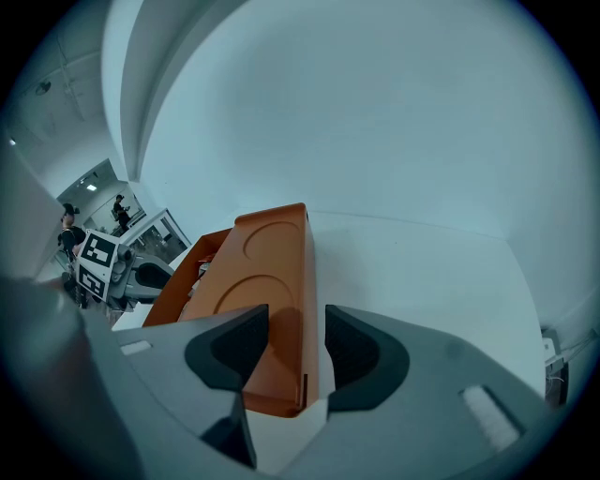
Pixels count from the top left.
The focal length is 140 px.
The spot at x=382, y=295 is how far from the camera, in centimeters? 17.5 centimeters
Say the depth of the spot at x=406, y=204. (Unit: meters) 0.247 meters
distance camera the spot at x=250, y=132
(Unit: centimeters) 29.3 centimeters
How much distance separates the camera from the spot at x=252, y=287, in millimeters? 124 millimeters
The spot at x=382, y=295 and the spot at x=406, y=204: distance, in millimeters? 195 millimeters
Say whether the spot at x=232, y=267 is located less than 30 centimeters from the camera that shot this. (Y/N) Y
